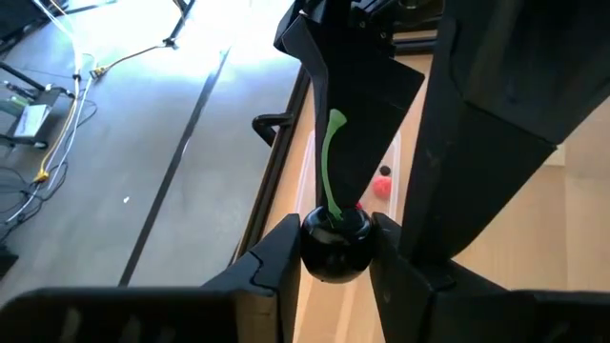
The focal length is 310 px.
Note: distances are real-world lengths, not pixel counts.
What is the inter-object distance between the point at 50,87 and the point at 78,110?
34.6cm

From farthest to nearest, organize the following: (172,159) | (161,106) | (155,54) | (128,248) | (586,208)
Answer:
(155,54), (161,106), (172,159), (128,248), (586,208)

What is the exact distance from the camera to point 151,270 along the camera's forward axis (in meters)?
1.566

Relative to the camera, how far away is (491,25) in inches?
2.11

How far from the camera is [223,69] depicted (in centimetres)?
202.7

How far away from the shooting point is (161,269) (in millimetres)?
1546

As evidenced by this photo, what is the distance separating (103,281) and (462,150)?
6.630ft

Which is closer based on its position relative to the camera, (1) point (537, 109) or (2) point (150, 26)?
(1) point (537, 109)

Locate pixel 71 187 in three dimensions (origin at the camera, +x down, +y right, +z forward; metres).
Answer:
(0.083, -1.599, 2.072)

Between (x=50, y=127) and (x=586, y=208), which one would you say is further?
(x=50, y=127)

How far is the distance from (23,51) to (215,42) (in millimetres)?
2644

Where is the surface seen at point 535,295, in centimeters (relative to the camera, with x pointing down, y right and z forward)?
(1.4, 2.6, 3.5)

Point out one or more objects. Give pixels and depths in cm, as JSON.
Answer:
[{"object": "green stem", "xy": [326, 171], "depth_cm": 9.2}, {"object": "dark cherry", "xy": [335, 245], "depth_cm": 9.1}]

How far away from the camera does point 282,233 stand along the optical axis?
0.085 metres

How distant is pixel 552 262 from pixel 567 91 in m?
0.365

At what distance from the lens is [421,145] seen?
2.68 inches

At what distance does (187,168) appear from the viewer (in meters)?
1.773

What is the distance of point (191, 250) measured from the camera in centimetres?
153.3
